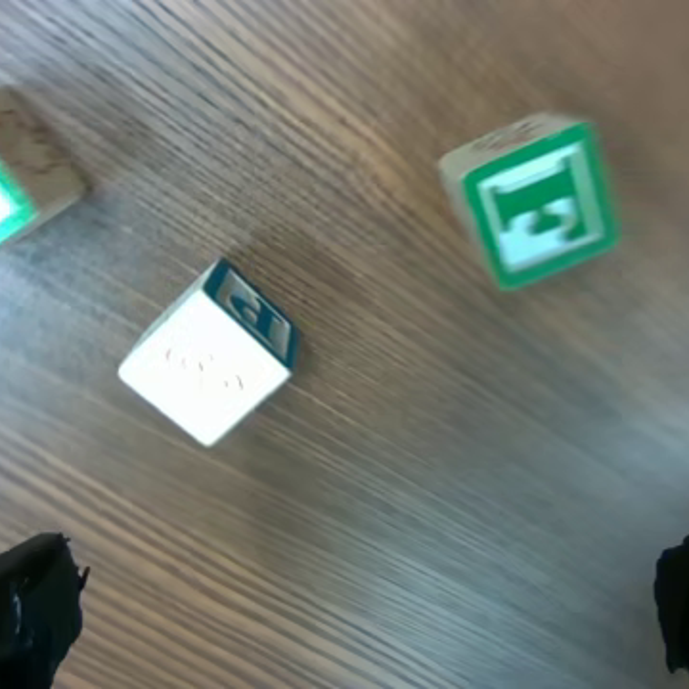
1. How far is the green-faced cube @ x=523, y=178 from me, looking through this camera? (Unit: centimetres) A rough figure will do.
13 centimetres
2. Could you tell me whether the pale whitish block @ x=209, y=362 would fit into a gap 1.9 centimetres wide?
no
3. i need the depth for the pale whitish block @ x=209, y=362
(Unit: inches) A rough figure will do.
6 inches
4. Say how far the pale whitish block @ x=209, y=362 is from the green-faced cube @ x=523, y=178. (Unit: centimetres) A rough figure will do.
8 centimetres
